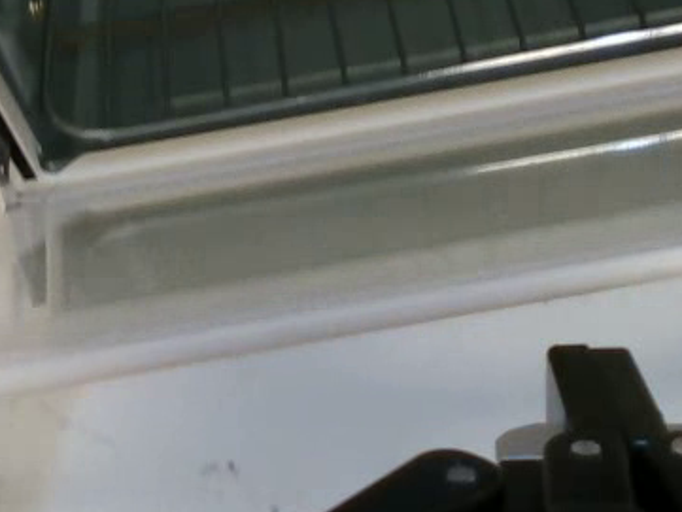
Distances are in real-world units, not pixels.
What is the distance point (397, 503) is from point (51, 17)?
0.382m

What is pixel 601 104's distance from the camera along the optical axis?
0.423m

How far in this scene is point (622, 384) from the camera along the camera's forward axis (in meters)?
0.162

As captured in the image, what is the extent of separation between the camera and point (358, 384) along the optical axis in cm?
40.5

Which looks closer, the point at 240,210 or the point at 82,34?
the point at 240,210

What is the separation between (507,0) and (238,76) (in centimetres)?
11.6

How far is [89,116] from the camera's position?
17.93 inches

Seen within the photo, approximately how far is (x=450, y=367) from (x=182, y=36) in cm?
19.4

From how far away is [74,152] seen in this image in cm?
44.0

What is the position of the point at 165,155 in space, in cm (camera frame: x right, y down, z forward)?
(-6.5, -3.7, 42.8)

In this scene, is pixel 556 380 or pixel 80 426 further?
pixel 80 426

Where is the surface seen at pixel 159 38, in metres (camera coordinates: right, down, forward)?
(-0.078, -0.094, 0.492)

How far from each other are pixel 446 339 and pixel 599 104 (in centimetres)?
10.5

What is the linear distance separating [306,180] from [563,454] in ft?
0.951

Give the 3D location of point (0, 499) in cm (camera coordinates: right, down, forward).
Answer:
(-11.7, 8.4, 40.5)

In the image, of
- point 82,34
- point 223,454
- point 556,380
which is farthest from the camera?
point 82,34

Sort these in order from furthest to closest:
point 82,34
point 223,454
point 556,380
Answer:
point 82,34 > point 223,454 > point 556,380

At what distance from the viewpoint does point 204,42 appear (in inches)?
19.29

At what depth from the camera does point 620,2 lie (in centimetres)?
46.0

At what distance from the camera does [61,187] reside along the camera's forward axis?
435 mm

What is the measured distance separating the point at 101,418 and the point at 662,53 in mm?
247

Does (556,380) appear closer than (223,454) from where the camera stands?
Yes

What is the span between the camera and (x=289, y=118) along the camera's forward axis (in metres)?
0.438
